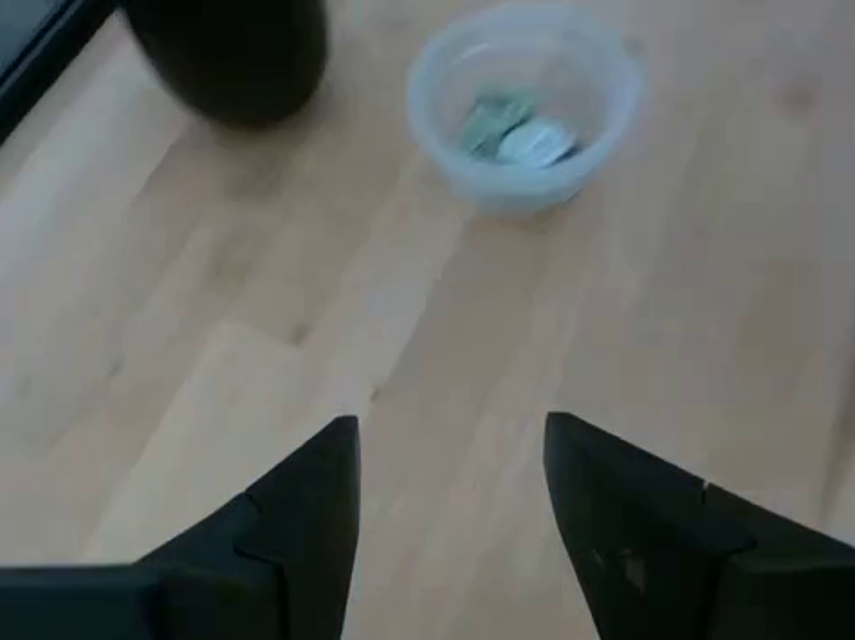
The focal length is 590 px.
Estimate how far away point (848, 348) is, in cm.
25.7
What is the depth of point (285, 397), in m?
0.284
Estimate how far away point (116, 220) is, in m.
0.339
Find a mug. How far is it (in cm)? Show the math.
Pixel: (228, 53)
Opposite edges: (152, 64), (323, 64)
Size in the image = 323 - 152 = 171 px
Real size: about 8.9 cm
Distance from the camera = focal length * real size / size in the image = 590 * 8.9 / 171 = 30.7 cm
